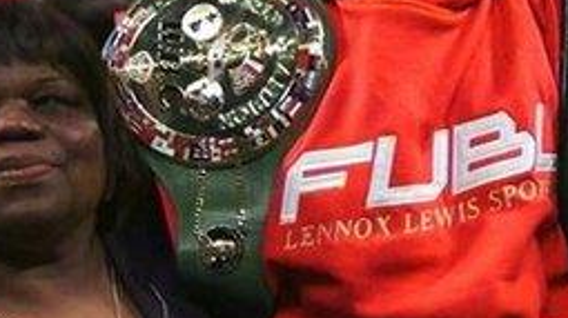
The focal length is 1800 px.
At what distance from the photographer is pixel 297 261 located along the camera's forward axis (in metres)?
1.59

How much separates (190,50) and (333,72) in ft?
0.44

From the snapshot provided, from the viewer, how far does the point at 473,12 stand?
1657 mm

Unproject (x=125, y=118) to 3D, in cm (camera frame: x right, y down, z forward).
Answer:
(-15, -4, 168)

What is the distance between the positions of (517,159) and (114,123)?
37cm

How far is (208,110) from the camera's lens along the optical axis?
1.65 m

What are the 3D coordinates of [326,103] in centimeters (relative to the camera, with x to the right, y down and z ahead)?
(4, -5, 162)

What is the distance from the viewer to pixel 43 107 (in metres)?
1.62

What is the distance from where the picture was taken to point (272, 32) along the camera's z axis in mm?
1645

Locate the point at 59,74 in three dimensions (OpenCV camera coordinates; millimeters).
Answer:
(-201, -76, 1623)

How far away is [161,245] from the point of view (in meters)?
1.79

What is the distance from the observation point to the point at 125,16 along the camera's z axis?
1721mm

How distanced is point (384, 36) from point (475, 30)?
0.28ft

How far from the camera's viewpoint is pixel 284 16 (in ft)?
5.43

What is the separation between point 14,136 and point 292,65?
26 cm

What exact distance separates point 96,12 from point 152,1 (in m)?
0.63

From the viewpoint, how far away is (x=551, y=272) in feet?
5.34

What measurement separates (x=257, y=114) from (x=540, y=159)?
26 cm
